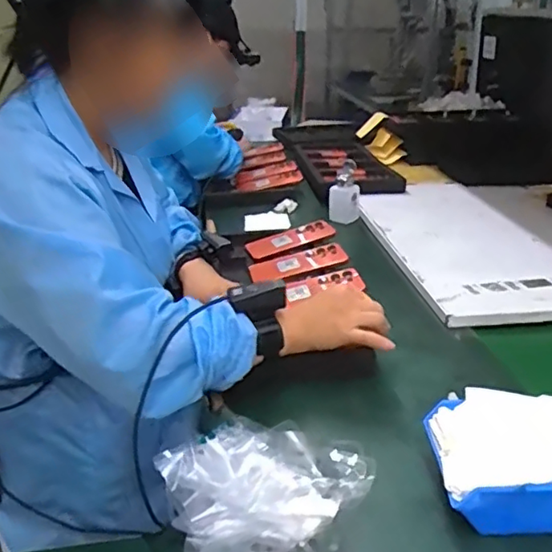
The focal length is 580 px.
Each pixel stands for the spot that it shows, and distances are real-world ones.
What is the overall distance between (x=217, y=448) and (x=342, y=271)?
40.7 centimetres

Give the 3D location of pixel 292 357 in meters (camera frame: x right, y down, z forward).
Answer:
(0.021, 0.103, 0.747)

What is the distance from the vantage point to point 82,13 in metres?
0.770

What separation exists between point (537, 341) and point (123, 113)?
836 millimetres

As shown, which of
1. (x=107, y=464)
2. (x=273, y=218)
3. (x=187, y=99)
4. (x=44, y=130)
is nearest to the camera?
(x=44, y=130)

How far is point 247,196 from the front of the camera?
135.9cm

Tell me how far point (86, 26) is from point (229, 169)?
2.034ft

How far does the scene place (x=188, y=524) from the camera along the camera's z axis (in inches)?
21.63

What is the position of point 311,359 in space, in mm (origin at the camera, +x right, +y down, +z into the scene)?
(47, 108, 758)

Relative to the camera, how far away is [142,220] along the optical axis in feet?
2.772

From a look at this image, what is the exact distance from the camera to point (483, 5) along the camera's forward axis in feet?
7.250

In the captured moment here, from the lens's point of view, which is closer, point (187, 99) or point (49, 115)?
point (49, 115)

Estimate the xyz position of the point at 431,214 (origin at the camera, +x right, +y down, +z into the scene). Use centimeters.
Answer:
(33.3, -13.2, 123.0)

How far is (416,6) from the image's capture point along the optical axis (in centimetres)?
256.3

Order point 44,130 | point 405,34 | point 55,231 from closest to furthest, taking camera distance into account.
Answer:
point 55,231, point 44,130, point 405,34

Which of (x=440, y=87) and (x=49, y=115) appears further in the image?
(x=440, y=87)

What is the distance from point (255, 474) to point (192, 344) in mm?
161

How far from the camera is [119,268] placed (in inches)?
26.48

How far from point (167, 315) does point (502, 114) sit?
1.409 metres

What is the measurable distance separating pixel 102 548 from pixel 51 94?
590 mm

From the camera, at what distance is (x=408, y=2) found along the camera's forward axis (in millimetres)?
2568

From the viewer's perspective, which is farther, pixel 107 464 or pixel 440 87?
pixel 440 87

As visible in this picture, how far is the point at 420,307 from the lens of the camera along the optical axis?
2.938ft
